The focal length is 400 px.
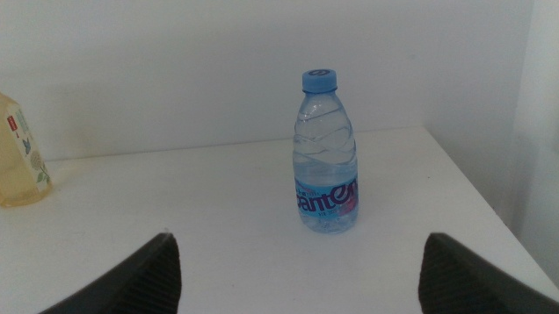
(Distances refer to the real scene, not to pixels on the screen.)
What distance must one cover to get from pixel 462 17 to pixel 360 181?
276 mm

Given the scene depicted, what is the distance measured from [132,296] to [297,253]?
317 mm

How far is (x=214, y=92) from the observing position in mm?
619

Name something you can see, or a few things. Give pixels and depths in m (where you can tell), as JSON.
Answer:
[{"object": "yellow bottle", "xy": [18, 152], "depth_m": 0.508}, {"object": "water bottle", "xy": [325, 157]}]

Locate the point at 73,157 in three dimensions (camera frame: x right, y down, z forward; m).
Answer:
(-0.350, 0.001, 0.679)

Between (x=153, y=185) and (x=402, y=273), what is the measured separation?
35.0 cm

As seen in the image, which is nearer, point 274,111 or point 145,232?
point 145,232

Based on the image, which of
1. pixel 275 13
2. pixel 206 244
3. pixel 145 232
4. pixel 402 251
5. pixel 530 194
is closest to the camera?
pixel 402 251

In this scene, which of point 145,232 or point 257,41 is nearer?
point 145,232

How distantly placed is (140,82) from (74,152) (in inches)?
7.08

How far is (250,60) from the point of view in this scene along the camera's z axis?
0.593 meters

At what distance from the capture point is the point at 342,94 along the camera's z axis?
0.615 m

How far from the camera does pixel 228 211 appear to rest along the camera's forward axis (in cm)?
47.1

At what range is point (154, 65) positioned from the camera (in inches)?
23.64

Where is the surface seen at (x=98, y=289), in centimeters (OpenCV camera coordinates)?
(-3.7, 2.8, 8.3)

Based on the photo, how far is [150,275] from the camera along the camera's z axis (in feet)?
0.311

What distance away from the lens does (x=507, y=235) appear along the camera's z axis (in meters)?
0.387

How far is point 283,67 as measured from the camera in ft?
1.956
